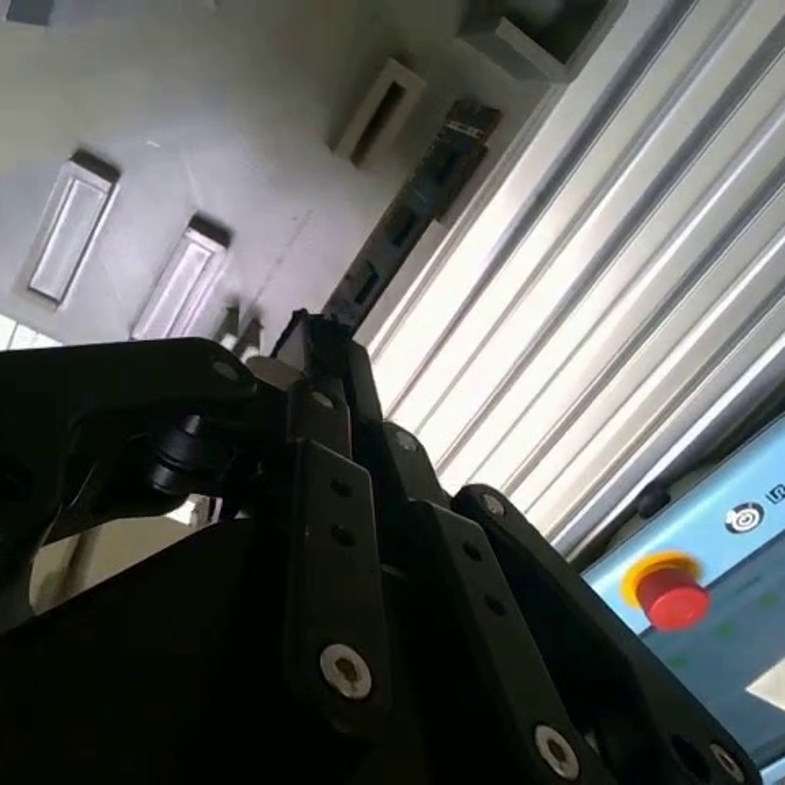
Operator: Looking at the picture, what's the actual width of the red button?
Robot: 2.6 cm
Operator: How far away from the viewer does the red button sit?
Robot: 29.6 cm
